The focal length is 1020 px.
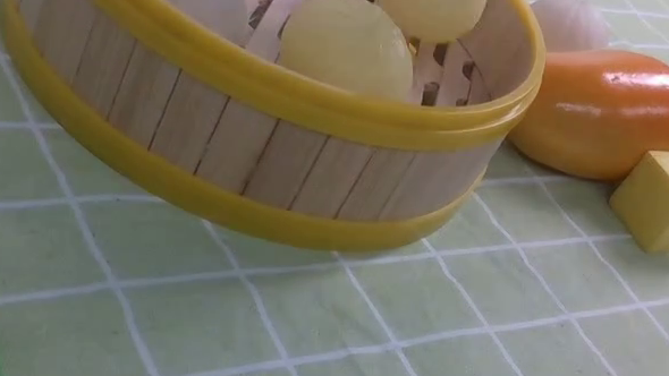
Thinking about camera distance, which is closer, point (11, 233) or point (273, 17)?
point (11, 233)

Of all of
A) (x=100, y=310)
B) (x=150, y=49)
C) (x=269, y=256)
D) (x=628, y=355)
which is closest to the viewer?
(x=100, y=310)

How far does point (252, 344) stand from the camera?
1.075 ft

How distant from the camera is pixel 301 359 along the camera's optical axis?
33.2cm

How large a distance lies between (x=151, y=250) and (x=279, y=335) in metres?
0.051

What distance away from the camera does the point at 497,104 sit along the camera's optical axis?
38.1 cm

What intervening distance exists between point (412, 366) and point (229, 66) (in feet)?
0.394

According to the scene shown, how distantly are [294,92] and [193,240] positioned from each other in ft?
0.208

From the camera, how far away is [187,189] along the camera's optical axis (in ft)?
1.167

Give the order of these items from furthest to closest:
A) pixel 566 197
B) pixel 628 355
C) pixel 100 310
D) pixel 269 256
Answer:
pixel 566 197 → pixel 628 355 → pixel 269 256 → pixel 100 310

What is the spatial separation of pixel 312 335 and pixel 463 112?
96 millimetres

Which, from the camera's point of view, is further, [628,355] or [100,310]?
[628,355]

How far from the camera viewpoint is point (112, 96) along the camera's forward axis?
35.1cm

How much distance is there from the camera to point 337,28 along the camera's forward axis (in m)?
0.383

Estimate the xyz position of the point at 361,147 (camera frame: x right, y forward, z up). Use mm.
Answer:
(9, 350, 14)

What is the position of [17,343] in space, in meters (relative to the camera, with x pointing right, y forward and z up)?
(-0.091, 0.288, -0.045)

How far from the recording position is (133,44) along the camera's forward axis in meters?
0.337

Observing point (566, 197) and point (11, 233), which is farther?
point (566, 197)

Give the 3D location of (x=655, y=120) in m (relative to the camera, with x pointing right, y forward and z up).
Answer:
(0.147, 0.483, 0.031)

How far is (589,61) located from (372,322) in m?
0.195

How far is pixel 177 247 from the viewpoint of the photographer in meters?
0.346

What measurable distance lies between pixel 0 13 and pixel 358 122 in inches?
6.09

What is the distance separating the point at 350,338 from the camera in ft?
1.150
